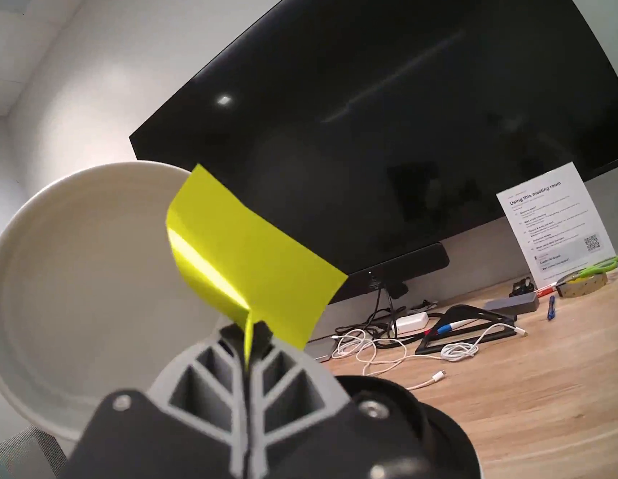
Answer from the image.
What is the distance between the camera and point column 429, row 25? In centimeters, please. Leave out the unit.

99.1

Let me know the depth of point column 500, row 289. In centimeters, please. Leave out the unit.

108.4

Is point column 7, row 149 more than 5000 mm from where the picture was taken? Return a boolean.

false

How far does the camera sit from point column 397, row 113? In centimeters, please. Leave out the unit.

106.3

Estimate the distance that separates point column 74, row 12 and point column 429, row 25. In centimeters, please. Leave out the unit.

215.2

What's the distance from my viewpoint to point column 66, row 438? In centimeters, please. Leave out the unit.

16.1

